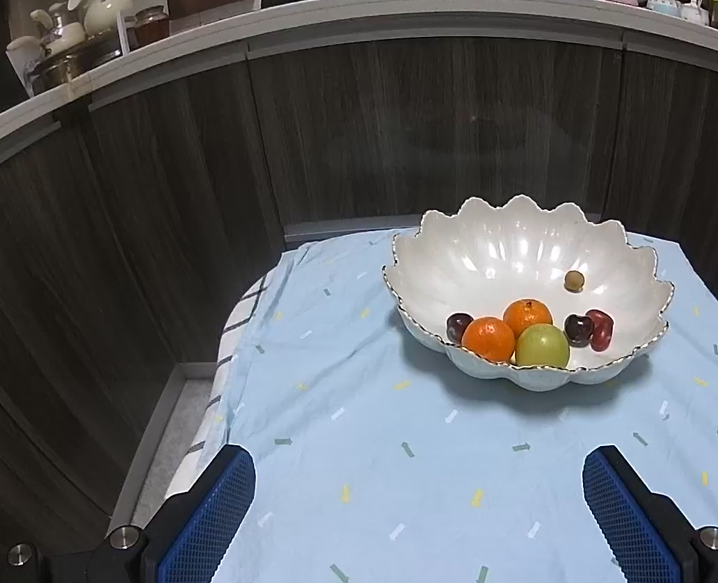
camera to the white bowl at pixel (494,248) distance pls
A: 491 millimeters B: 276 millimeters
A

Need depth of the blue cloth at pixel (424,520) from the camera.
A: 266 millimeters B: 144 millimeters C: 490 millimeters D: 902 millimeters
A

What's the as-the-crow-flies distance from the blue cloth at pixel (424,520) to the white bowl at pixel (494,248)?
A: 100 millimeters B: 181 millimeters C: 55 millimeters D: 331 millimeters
D

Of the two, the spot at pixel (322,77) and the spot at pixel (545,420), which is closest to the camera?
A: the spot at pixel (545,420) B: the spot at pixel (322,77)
A

